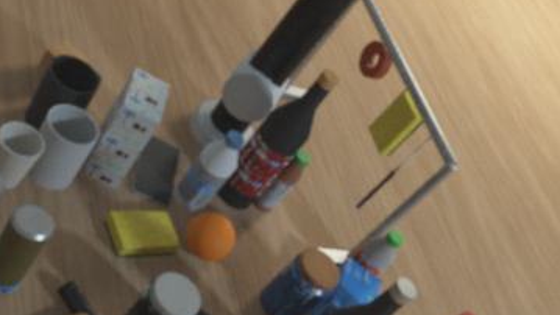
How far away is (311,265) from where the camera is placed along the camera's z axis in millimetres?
1184

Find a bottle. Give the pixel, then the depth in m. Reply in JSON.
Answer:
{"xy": [208, 172], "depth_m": 1.238}

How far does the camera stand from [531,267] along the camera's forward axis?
1.806 metres

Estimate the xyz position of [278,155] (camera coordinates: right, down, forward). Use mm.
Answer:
(-3, -3, 1277)

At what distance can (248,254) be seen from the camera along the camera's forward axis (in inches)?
51.45

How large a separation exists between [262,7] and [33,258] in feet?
3.551

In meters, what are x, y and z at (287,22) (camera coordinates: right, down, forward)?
(0.012, -0.217, 1.286)

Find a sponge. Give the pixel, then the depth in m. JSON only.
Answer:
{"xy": [395, 123], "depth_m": 1.395}

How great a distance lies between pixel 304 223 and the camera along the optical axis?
1.446 m

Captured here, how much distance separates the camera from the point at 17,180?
110.5cm

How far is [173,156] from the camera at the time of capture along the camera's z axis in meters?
1.349

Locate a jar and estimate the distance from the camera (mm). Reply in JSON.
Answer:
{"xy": [161, 312], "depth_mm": 1009}

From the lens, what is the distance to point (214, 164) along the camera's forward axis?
4.030ft

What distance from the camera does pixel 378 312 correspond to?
0.994 m
